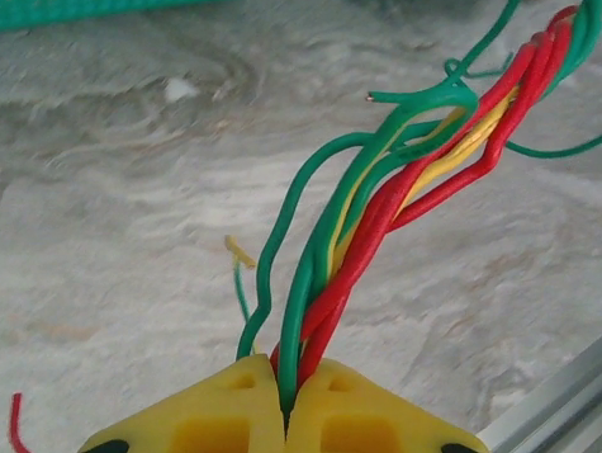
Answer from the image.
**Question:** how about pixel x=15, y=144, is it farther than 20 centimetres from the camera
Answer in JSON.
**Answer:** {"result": true}

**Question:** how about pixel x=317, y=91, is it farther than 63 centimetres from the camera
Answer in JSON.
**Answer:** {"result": false}

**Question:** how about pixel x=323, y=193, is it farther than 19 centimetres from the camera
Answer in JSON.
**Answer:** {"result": true}

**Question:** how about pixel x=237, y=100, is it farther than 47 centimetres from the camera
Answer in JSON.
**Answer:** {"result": false}

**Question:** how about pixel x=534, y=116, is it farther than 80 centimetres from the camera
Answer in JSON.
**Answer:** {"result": false}

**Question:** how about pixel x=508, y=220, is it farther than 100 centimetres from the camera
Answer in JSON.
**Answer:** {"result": false}

